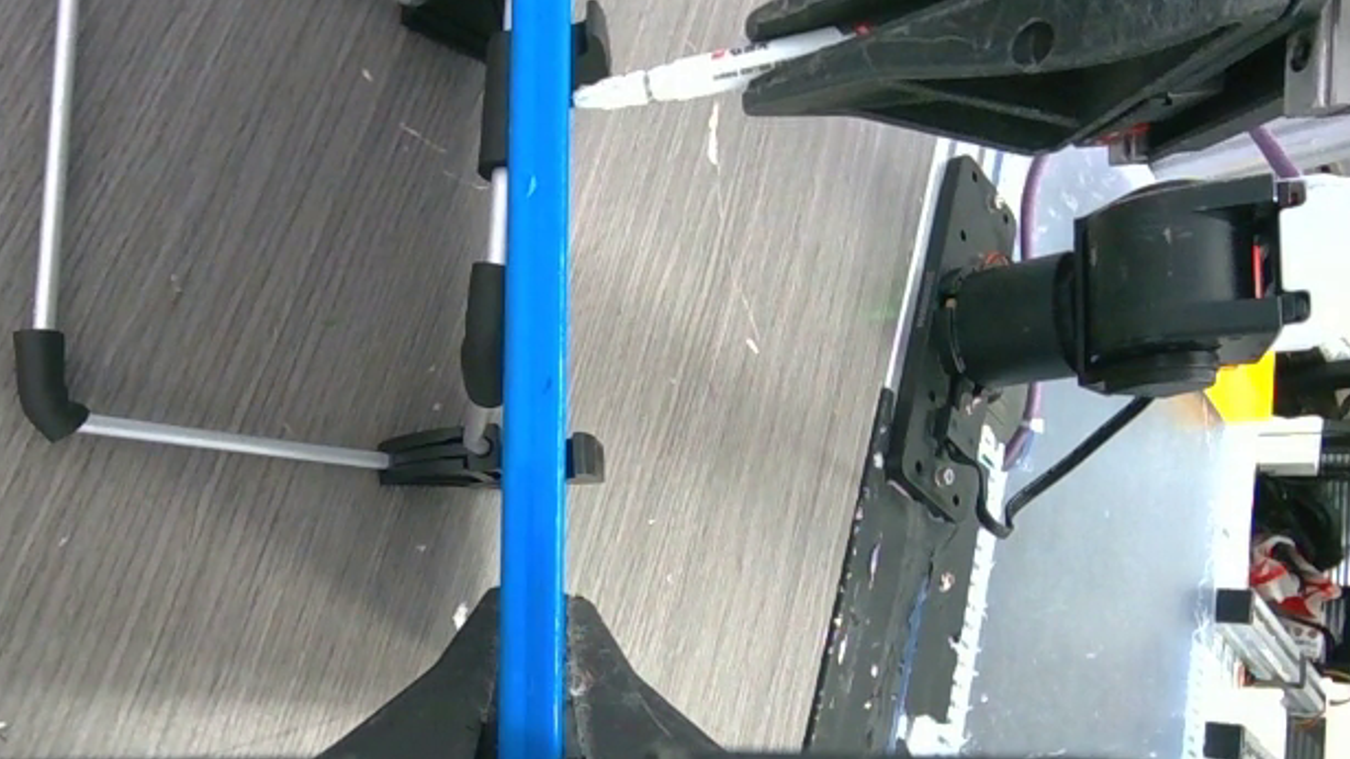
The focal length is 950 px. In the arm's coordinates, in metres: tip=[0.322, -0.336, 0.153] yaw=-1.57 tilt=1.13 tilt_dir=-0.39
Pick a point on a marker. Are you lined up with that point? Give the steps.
Marker: at (714, 73)
Where the gripper would land if lowered straight down: (223, 612)
Offset right in the image: about 0.086 m
Offset up in the image: about 0.139 m
Image right, in the arm's axes = (cos(yaw), sin(yaw)) = (cos(-1.57), sin(-1.57)) = (0.001, -1.000)
Image up, in the arm's axes = (-sin(yaw), cos(yaw)) = (1.000, 0.001)
Move = offset right * image right + offset up * image up = 0.086 * (0.001, -1.000) + 0.139 * (1.000, 0.001) = (0.139, -0.086) m
Goal = tip + move = (0.322, -0.336) + (0.139, -0.086) = (0.461, -0.422) m
Distance to move = sqrt(0.139^2 + (-0.086)^2) = 0.163 m
Lined up (within 0.02 m)? 0.163 >= 0.02, so no
